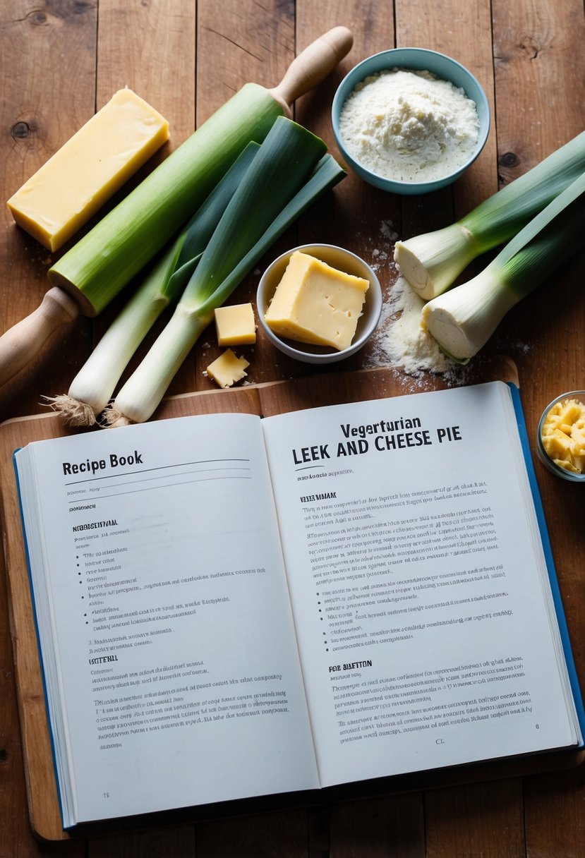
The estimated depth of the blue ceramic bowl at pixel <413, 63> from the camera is 80.4 cm.
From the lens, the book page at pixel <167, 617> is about 74.6 cm away.
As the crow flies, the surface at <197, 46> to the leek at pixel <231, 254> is 16.9 cm.
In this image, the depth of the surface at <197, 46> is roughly 83.4 cm.
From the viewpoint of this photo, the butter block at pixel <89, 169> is 79.2 cm away.
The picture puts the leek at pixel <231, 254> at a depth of 78.7 cm.
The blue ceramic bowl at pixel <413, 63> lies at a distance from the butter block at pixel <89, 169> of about 24.1 cm.
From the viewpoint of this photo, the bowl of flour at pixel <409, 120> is 76.9 cm away.
